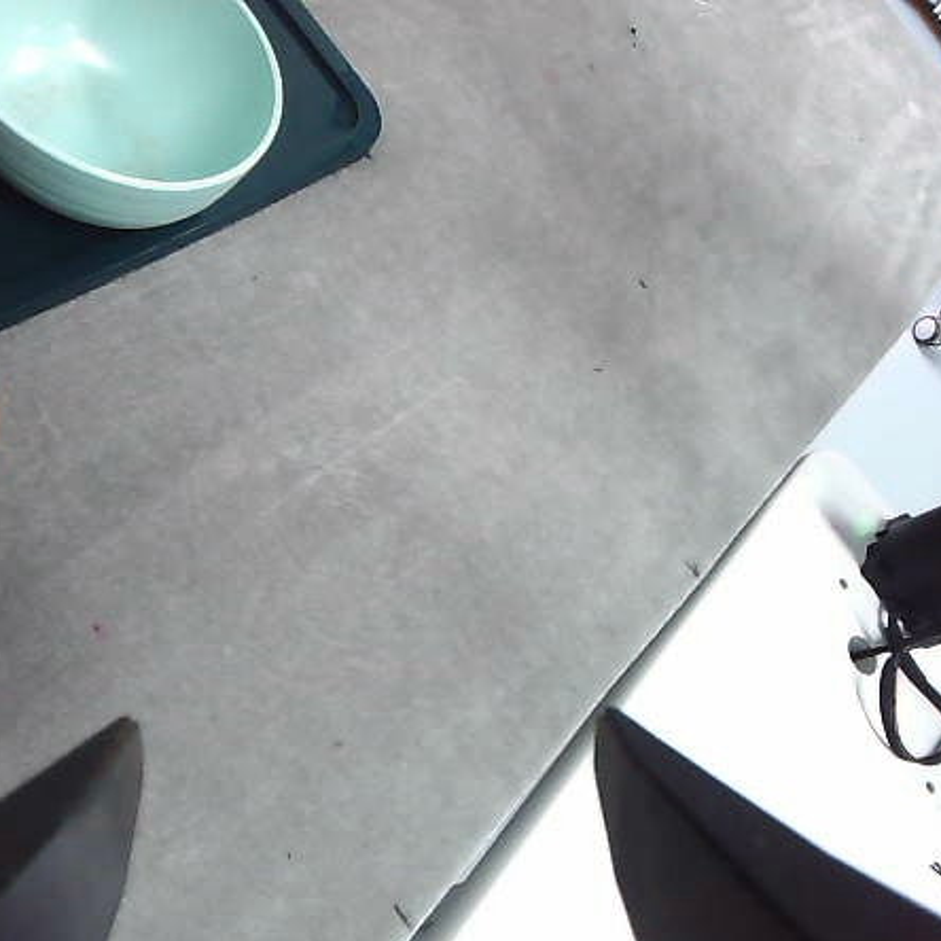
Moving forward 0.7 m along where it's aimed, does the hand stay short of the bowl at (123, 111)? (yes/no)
No
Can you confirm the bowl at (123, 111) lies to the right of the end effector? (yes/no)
No
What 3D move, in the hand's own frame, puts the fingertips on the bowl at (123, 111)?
Left: 0.101 m; up: 0.085 m; forward: 0.317 m
